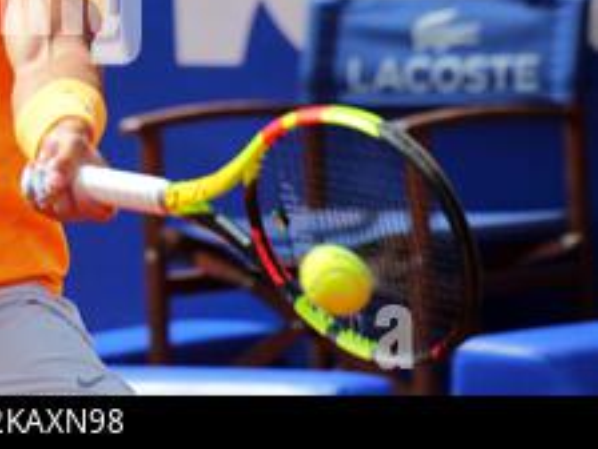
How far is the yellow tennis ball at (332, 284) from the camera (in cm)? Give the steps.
Opposite edges: (297, 280), (375, 280)
Actual size ≈ 10.7 cm
Apparent size = 375 - 297 = 78 px
Focal length ≈ 4660 px
Depth = focal length · actual size / apparent size = 4660 · 10.7 / 78 = 639.3 cm
